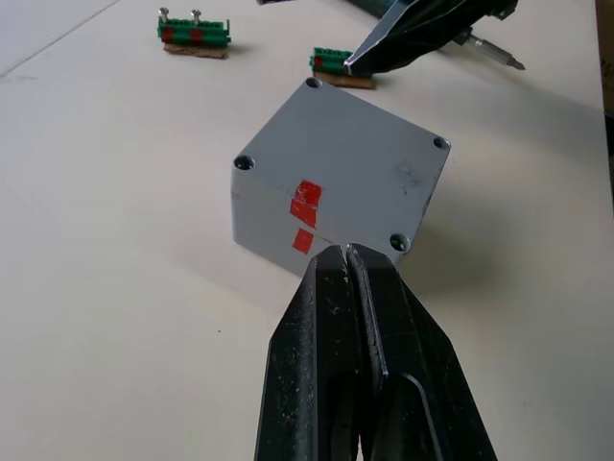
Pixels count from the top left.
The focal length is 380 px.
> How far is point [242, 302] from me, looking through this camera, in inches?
7.1
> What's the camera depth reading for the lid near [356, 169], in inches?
6.2
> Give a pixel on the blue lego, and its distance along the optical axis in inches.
Not in the image
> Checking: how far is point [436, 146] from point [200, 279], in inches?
5.0
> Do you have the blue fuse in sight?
No
